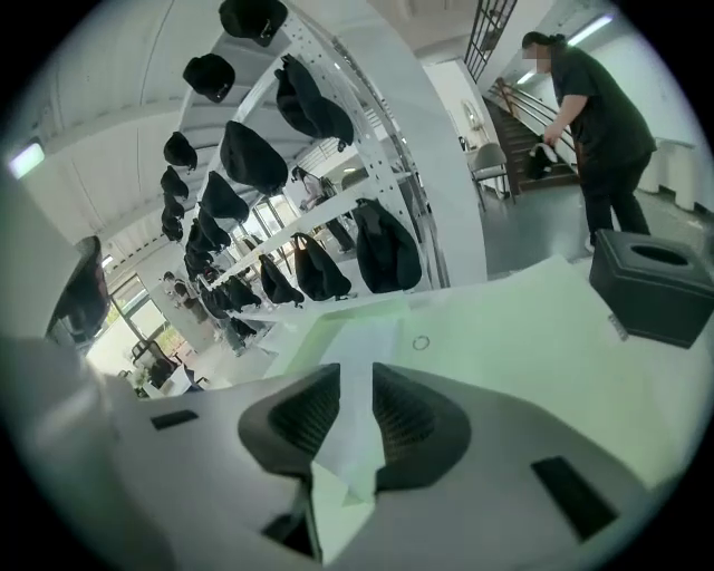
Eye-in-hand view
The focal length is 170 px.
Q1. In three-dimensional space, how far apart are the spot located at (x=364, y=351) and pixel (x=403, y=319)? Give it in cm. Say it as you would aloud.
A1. Ten centimetres.

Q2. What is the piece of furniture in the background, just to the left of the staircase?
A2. It is a chair.

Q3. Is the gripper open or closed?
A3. The gripper is open, with a gap between its two jaws.

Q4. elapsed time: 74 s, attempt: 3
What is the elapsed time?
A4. 74 s

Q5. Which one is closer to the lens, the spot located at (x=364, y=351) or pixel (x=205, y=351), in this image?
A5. The spot located at (x=364, y=351).

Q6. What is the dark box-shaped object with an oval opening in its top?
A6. It looks like a tissue box.

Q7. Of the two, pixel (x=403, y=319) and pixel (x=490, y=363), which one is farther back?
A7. Pixel (x=403, y=319).

